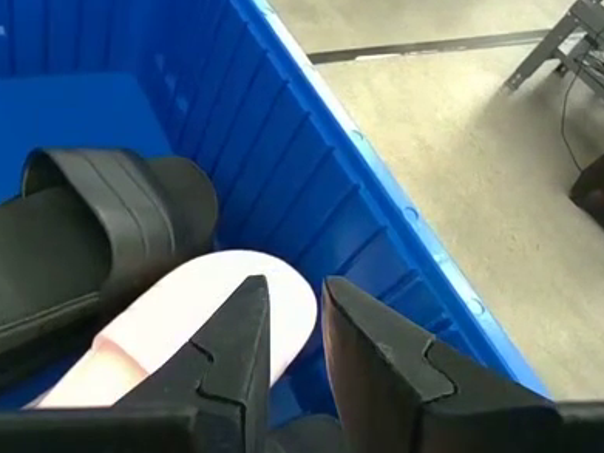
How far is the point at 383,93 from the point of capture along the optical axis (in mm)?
2438

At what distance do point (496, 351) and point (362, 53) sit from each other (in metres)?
2.511

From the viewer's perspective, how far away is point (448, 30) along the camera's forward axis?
121.74 inches

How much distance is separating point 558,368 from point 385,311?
2026 mm

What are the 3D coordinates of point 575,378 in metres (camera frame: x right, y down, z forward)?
(0.952, 0.528, 1.861)

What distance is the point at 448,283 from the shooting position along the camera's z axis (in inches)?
10.76

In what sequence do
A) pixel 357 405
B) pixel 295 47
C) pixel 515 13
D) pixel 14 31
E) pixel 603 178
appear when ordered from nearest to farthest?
pixel 357 405 < pixel 295 47 < pixel 14 31 < pixel 603 178 < pixel 515 13

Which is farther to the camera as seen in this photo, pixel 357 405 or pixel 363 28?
pixel 363 28

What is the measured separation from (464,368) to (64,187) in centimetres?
32.0

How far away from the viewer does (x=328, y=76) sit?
2.343 metres

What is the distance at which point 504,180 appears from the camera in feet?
7.897

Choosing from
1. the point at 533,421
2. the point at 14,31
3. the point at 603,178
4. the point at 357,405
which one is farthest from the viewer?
the point at 603,178

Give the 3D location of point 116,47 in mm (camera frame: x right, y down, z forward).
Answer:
(-196, -189, 510)

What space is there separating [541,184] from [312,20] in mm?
1384

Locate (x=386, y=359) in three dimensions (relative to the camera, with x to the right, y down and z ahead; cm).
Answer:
(1.2, 1.8, 7.2)

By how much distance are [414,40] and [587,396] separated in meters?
1.950

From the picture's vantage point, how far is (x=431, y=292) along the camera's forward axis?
28.0 centimetres

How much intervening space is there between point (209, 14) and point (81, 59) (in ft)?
0.580

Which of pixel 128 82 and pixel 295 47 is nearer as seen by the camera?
pixel 295 47

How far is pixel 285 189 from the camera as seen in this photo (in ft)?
1.193

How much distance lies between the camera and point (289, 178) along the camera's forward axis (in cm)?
35.7

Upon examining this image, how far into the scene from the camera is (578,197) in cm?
250.9
